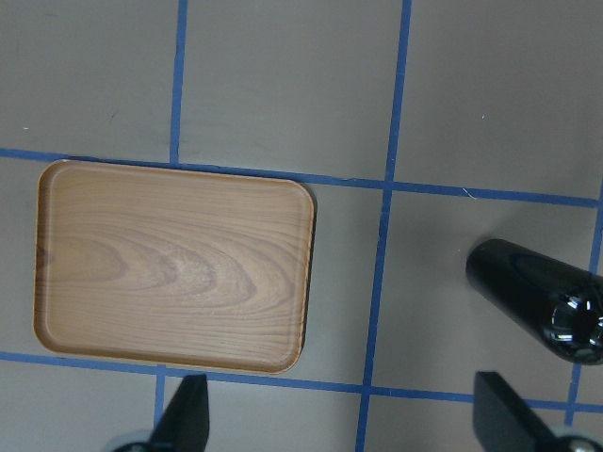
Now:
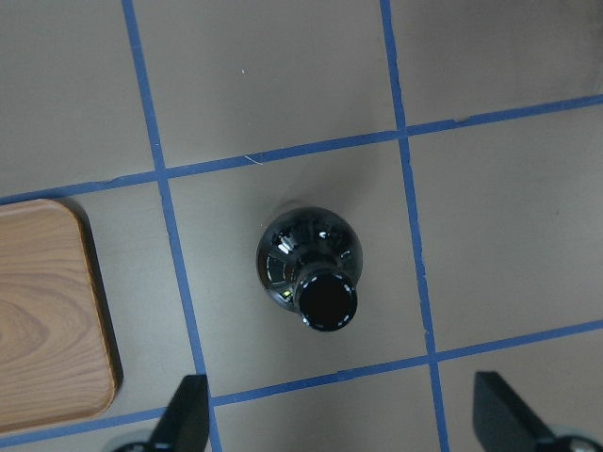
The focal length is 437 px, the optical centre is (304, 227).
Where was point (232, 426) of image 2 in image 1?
[380, 415]
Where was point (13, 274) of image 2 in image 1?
[242, 235]
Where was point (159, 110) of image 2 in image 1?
[403, 132]
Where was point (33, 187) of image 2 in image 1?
[281, 169]
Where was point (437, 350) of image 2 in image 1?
[577, 401]
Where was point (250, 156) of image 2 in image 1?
[467, 190]
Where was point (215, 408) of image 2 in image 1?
[370, 395]
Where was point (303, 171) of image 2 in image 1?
[508, 214]
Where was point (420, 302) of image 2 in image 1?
hidden
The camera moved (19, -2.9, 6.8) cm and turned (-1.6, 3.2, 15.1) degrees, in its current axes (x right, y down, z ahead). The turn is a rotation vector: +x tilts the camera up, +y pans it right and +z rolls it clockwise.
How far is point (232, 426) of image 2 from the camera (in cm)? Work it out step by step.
Match in image 1: (380, 415)
Lens distortion: small
Without the rotation = (380, 415) rotated by (1.6, -3.2, -15.1) degrees = (398, 376)
Disparity in x = 398 - 232 = 166 px
Pixels from centre = 398 - 304 = 94 px
Depth = (focal length * move right - pixels from centre * move ahead) / disparity = (437 * 19 - 94 * 6.8) / 166 = (8303 - 639.2) / 166 = 7663.8 / 166 = 46.2 cm
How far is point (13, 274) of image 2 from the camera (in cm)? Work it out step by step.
Match in image 1: (242, 235)
Lens distortion: small
Without the rotation = (242, 235) rotated by (1.6, -3.2, -15.1) degrees = (220, 242)
Disparity in x = 220 - 13 = 207 px
Pixels from centre = 220 - 304 = -84 px
Depth = (focal length * move right - pixels from centre * move ahead) / disparity = (437 * 19 - (-84) * 6.8) / 207 = (8303 - (-571.2)) / 207 = 8874.2 / 207 = 42.9 cm
